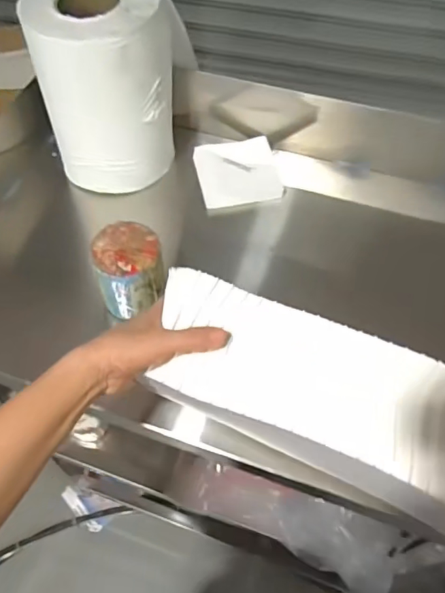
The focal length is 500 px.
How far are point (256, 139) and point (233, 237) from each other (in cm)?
19.9

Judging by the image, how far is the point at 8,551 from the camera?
4.092 feet

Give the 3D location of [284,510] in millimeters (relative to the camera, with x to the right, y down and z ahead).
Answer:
(111, 391, 892)

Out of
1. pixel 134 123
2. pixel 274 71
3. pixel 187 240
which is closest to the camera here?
pixel 134 123

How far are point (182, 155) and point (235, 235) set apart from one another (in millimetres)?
178

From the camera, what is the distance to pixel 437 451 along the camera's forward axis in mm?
417

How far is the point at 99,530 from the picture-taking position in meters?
1.312

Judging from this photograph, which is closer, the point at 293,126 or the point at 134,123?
the point at 134,123

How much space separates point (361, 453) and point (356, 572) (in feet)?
1.857

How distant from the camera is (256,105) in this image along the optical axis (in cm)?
81.3

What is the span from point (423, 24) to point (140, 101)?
6.741ft

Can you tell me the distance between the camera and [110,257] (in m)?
0.585

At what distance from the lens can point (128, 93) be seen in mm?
666

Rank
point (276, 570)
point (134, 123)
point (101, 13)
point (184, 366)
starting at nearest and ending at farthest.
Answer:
1. point (184, 366)
2. point (101, 13)
3. point (134, 123)
4. point (276, 570)

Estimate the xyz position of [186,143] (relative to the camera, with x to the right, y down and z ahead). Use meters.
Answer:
(-0.063, -0.250, 0.867)

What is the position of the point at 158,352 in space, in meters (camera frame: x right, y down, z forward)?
(-0.057, 0.051, 0.444)

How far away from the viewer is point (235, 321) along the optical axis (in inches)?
18.63

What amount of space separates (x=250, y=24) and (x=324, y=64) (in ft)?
1.388

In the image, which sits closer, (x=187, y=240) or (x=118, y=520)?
(x=187, y=240)

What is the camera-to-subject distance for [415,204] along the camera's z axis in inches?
32.43

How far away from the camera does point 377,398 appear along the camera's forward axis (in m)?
0.443

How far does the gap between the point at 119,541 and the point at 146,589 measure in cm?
14.4
